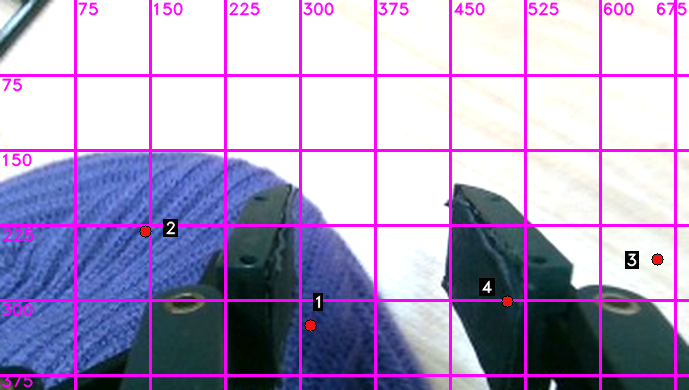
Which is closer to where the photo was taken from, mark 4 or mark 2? mark 4
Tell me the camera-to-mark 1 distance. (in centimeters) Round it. 12
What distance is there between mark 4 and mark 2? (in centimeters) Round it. 10
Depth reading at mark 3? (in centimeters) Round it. 14
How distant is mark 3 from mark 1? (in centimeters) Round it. 10
